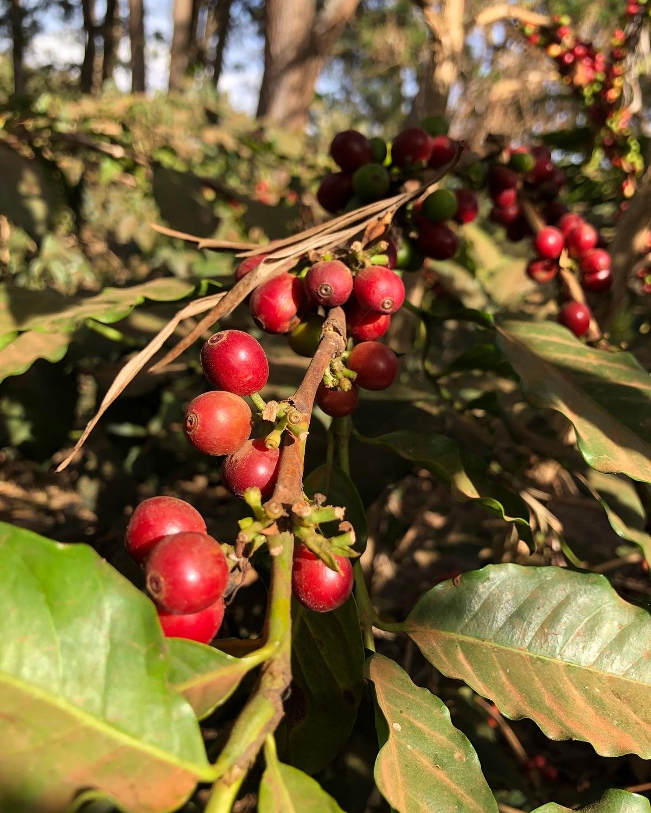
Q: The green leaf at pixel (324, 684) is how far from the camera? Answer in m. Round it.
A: about 0.20 m
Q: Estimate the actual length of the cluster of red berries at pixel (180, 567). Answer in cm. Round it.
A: about 3 cm
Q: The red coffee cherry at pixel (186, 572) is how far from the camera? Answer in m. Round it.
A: about 0.15 m
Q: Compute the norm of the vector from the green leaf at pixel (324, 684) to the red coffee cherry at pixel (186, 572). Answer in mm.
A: about 66 mm
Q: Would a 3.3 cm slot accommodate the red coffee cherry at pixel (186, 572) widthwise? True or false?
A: true
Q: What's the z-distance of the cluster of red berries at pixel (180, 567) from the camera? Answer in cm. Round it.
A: about 15 cm
